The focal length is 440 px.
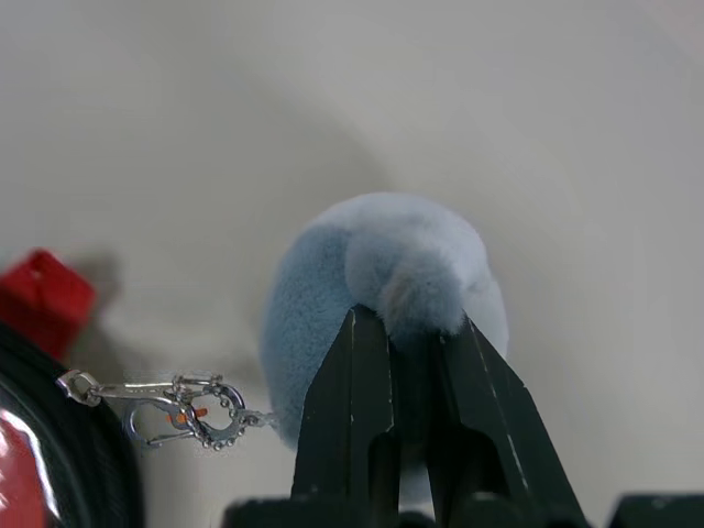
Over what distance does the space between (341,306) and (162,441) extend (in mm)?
85

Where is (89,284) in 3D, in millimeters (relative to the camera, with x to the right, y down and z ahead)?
(-86, 7, 143)

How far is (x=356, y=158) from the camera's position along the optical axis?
17.9 centimetres

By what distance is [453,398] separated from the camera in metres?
0.064

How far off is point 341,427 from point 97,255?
12.1 centimetres

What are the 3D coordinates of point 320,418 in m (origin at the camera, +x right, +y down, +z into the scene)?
(-0.004, 0.023, 0.063)

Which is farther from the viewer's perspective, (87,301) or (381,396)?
(87,301)

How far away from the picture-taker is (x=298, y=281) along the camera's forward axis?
0.333ft

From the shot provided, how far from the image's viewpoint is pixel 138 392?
0.135 m

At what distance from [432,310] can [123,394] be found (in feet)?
0.356

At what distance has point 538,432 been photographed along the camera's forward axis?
0.203 feet

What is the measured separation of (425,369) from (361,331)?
0.040 ft

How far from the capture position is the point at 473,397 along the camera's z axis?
0.210 feet

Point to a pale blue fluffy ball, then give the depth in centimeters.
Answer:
(380, 303), 7.8 centimeters

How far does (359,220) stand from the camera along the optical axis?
9.7 centimetres

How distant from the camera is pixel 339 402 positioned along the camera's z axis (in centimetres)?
6.4

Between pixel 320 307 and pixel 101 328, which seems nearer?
pixel 320 307

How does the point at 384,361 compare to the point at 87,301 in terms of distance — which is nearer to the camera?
the point at 384,361
